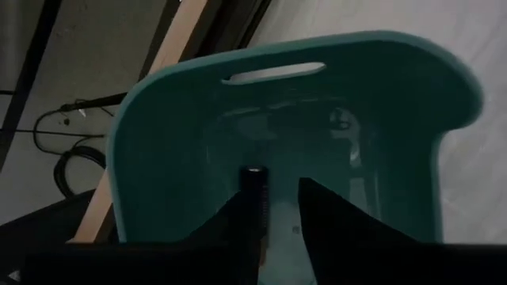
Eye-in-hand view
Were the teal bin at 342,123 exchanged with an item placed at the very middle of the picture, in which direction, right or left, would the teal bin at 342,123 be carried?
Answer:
left
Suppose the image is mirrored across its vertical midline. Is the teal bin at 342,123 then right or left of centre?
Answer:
left
